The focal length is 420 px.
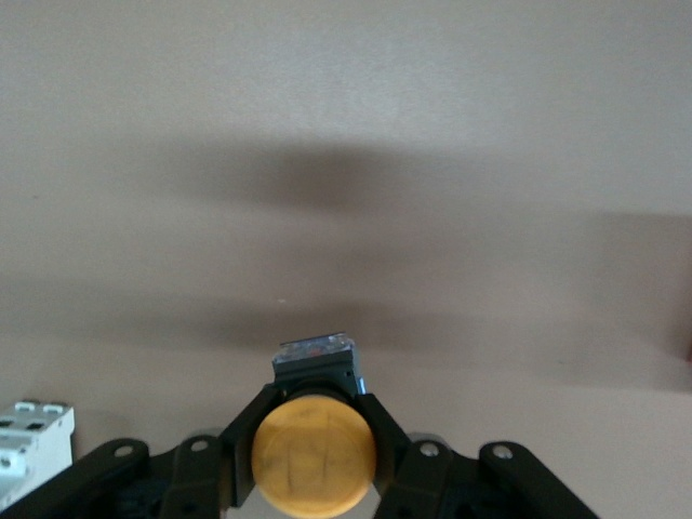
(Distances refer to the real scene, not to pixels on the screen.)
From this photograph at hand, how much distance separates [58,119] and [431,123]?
0.632ft

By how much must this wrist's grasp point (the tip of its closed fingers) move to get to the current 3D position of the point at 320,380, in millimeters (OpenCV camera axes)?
(0, -15, -6)

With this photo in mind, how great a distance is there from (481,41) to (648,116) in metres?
0.098

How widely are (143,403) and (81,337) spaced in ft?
0.178

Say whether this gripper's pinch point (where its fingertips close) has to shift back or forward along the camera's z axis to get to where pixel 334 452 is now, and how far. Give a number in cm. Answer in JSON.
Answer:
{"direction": "back", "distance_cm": 4.2}

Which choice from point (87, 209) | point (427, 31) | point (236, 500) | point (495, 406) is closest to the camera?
point (236, 500)

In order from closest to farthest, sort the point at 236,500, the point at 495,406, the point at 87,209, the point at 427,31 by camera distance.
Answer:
the point at 236,500
the point at 427,31
the point at 87,209
the point at 495,406

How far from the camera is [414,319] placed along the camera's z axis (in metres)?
0.246

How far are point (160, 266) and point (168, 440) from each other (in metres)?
0.116

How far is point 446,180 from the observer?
0.738 ft

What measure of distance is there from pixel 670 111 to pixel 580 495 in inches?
9.71

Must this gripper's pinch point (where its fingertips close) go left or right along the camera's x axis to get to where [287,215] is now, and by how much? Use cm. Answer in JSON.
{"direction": "left", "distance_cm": 2.3}

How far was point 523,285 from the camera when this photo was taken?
0.242 metres

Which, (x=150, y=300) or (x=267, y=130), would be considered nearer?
(x=267, y=130)

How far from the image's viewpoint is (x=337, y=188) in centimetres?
22.5

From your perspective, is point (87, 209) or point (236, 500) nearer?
point (236, 500)

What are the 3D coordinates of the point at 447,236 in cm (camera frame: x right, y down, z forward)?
(5.5, -1.4, 23.3)

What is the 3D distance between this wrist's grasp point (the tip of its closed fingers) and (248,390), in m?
0.107

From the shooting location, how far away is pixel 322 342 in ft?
0.608

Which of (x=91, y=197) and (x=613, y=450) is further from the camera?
(x=613, y=450)

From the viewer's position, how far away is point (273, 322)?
0.803ft

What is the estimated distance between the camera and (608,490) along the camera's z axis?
0.281 meters

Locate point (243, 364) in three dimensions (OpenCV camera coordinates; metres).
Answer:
(-0.063, 0.062, 0.251)

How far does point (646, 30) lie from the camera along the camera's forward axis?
20.7cm

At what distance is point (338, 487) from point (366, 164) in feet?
0.507

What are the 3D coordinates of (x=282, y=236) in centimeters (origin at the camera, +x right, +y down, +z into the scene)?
(-3.6, -1.4, 23.2)

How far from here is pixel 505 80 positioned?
0.212 m
